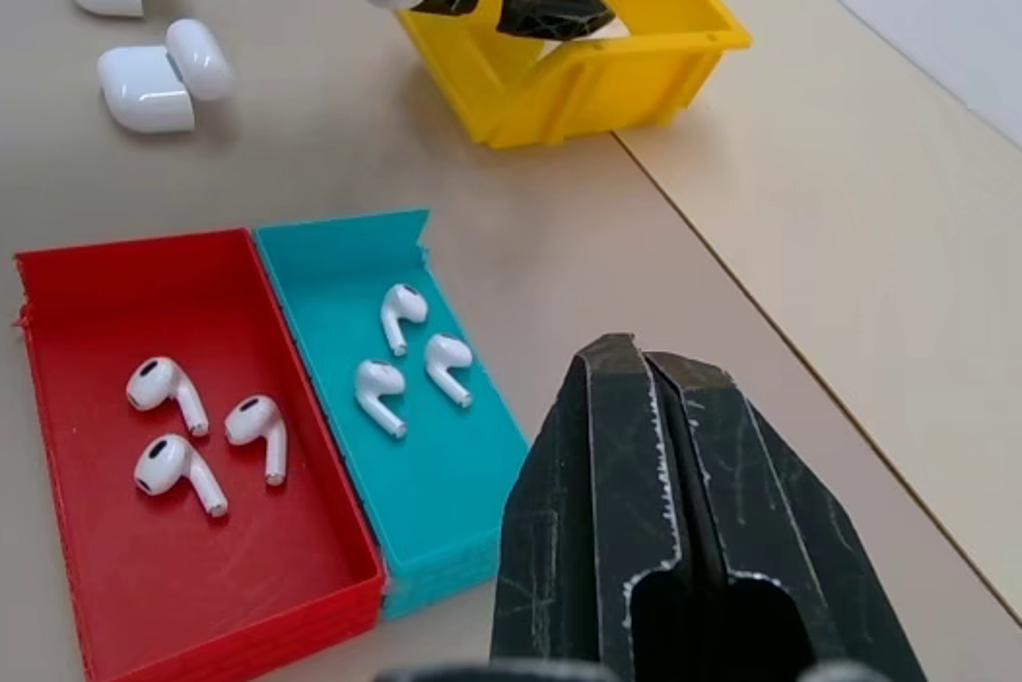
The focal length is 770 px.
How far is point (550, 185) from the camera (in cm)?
41.1
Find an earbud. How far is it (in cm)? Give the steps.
Location: (170, 461)
Opposite edges: (141, 457), (216, 483)
Size in the image = √((216 - 141)² + (483 - 457)²) = 79 px
Actual size ≈ 2.3 cm
Distance = focal length × actual size / size in the image = 770 × 2.3 / 79 = 22.4 cm
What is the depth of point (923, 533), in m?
0.320
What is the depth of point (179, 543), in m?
0.228
